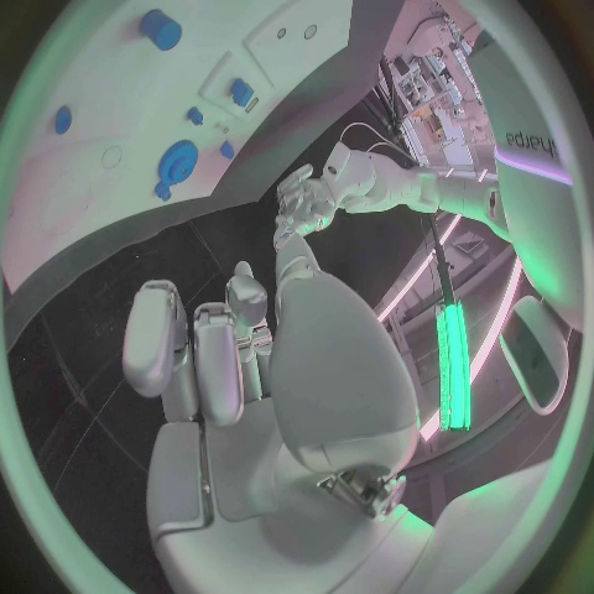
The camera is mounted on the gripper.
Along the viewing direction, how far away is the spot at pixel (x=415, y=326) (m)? 2.530 meters
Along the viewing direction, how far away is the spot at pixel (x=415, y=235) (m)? 1.221 meters
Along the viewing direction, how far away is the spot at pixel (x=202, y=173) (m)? 0.257 meters
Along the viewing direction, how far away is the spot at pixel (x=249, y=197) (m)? 0.617 meters
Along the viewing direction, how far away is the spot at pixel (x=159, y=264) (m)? 0.574 meters
